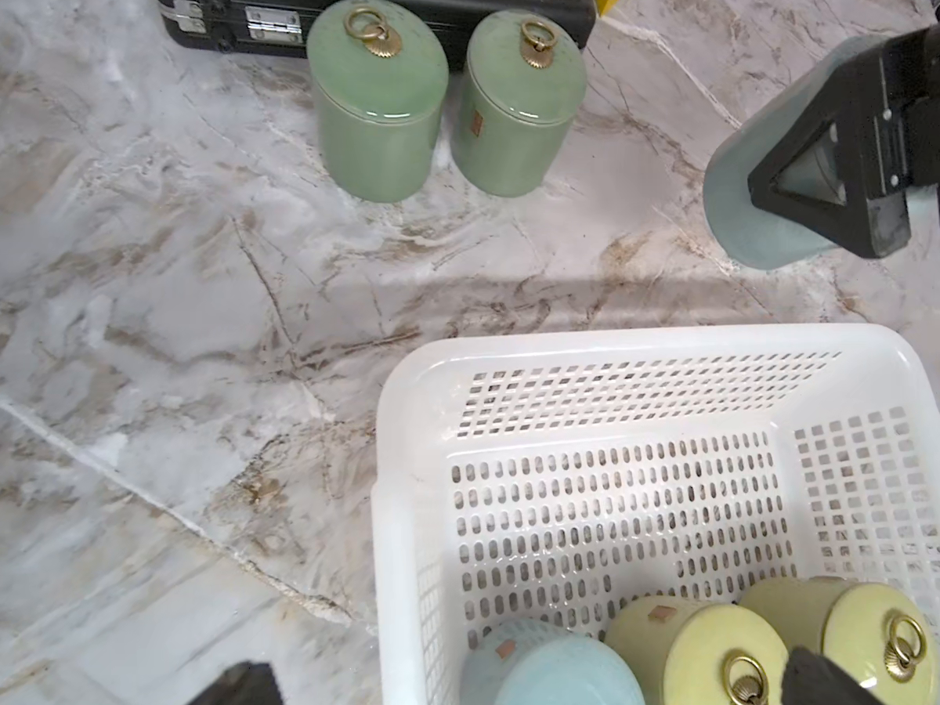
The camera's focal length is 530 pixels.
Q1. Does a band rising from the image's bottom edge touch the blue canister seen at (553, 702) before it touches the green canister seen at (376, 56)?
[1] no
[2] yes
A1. 2

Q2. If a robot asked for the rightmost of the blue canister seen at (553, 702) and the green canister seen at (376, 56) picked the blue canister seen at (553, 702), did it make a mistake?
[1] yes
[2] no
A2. 2

